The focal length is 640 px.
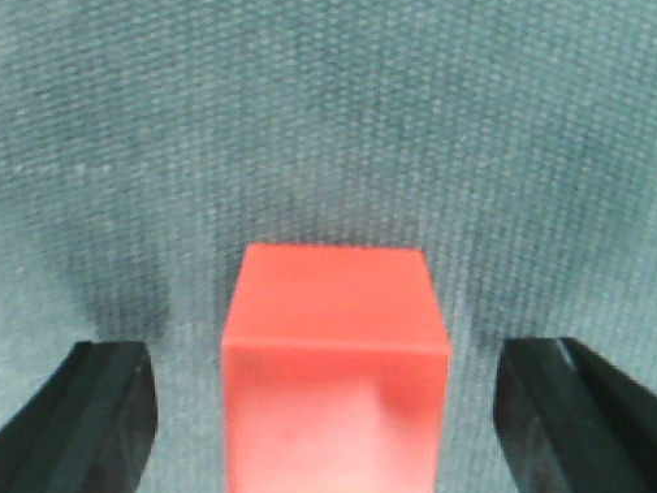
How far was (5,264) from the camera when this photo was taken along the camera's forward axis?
11.9 centimetres

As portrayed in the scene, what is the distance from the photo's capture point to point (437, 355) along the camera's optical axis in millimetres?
92

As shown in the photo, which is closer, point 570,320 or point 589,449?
point 589,449

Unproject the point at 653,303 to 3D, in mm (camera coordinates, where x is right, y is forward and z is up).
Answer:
(59, 120, -10)

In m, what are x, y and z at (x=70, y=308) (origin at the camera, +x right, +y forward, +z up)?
(-0.049, 0.123, -0.012)

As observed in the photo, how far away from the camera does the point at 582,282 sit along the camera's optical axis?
11.9 cm

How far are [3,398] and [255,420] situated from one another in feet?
0.216

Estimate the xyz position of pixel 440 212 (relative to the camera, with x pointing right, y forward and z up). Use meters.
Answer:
(0.020, 0.114, 0.006)

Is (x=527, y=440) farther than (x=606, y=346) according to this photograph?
No

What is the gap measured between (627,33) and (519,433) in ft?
0.211

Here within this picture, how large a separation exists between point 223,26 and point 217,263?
42 millimetres

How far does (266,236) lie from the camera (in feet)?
0.383

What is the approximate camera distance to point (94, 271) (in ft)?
0.393

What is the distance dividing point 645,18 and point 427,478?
0.078m

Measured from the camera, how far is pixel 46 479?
0.082 meters

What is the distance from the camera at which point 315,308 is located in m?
0.100

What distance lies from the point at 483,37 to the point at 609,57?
0.020 metres

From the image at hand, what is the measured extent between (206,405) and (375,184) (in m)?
0.058

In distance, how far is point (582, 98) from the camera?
10.4 centimetres

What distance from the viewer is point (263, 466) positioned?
0.101 m

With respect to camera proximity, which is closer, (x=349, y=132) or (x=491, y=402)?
(x=349, y=132)
